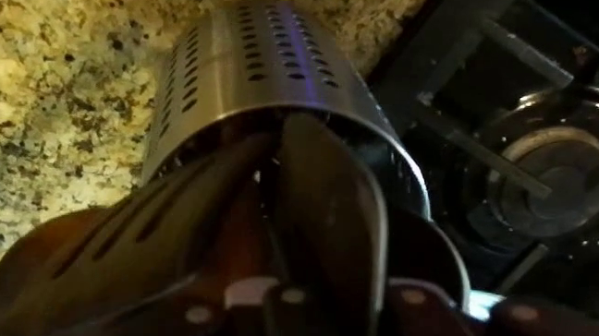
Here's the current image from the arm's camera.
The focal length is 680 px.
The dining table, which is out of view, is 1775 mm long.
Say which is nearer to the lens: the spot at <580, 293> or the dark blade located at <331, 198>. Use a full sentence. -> Between the spot at <580, 293> and the dark blade located at <331, 198>, the one more in the foreground is the dark blade located at <331, 198>.
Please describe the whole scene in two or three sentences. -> A perforated metal cylinder lies on its side with dark kitchen utensils, one of them slotted, at its open end. A speckled tan and black countertop is visible on the left, and part of a black stove with a burner is visible on the right. The lighting is dim and the image is somewhat blurry.
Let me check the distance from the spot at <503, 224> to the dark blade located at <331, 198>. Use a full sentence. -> A straight line from the spot at <503, 224> to the dark blade located at <331, 198> would be 0.391 metres long.
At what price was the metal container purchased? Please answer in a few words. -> The photo cannot show that.
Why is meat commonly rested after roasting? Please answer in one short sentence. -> Resting helps the meat retain its juices when it is carved.
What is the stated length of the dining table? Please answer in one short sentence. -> The dining table is stated to be 1775 mm long.
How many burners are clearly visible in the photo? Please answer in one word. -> One
